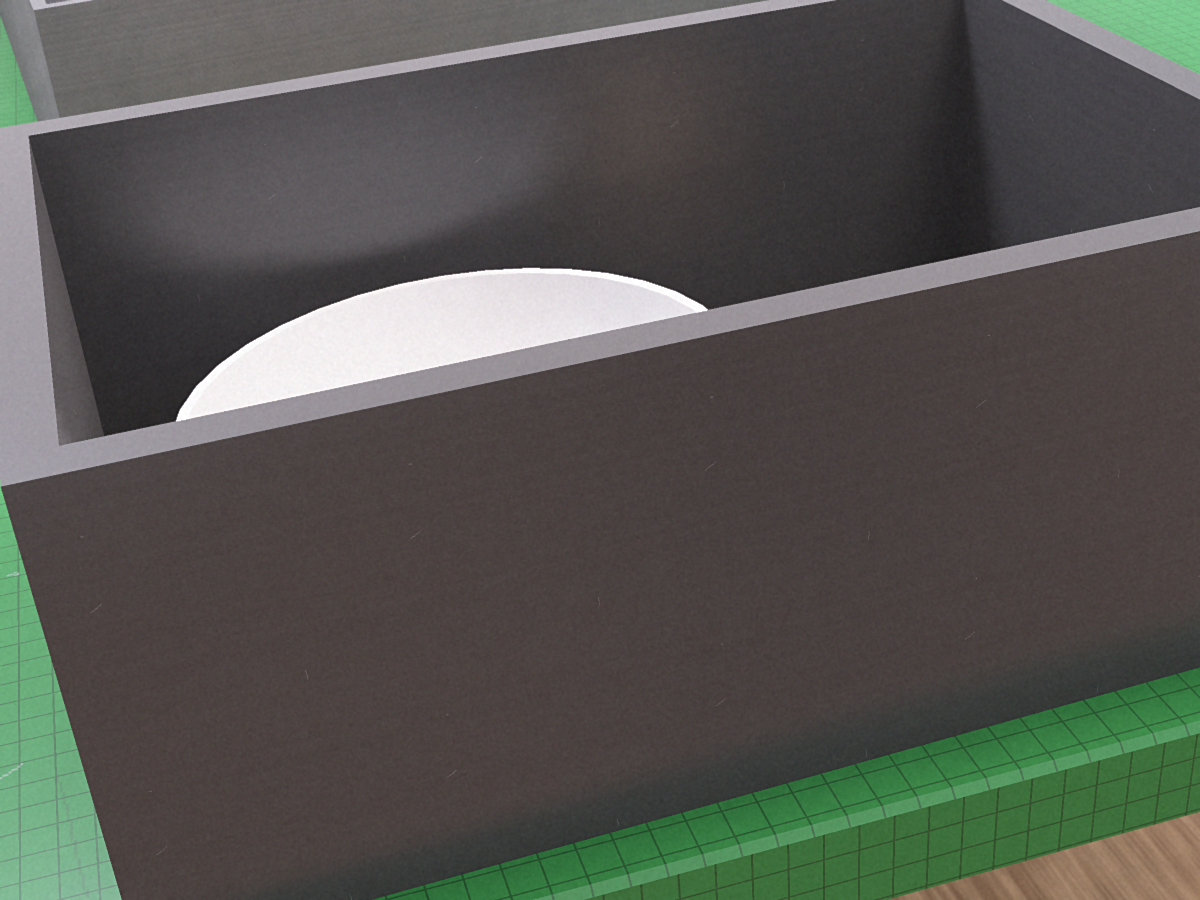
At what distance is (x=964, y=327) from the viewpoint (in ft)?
1.154

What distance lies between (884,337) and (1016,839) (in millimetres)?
135

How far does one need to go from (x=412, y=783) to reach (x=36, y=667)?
0.477 feet

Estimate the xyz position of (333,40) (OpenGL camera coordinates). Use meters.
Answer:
(-0.095, 0.146, -0.612)

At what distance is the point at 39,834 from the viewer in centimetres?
40.1

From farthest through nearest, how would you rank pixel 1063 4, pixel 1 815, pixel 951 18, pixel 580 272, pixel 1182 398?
pixel 1063 4, pixel 951 18, pixel 580 272, pixel 1 815, pixel 1182 398

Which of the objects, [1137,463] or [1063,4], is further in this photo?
[1063,4]

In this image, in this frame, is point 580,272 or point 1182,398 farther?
point 580,272

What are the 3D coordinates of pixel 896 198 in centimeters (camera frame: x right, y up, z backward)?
(9.6, 8.2, -55.6)

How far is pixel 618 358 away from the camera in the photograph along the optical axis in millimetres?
329

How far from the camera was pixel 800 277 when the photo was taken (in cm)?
55.9

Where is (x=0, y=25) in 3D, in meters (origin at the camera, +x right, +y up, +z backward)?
(-0.347, 0.246, -0.993)

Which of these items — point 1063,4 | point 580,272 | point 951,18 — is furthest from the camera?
point 1063,4

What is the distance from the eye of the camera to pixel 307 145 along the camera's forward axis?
0.487 metres

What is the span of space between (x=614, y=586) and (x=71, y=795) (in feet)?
0.499

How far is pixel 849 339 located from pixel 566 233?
0.196 metres

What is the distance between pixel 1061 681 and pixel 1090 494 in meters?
0.052

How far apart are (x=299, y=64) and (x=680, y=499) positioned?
0.324 meters

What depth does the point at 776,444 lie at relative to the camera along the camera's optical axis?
1.151 ft

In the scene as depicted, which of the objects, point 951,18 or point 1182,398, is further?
point 951,18

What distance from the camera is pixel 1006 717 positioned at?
41.1cm

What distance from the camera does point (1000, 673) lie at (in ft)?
1.321

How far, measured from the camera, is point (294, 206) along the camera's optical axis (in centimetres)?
49.4
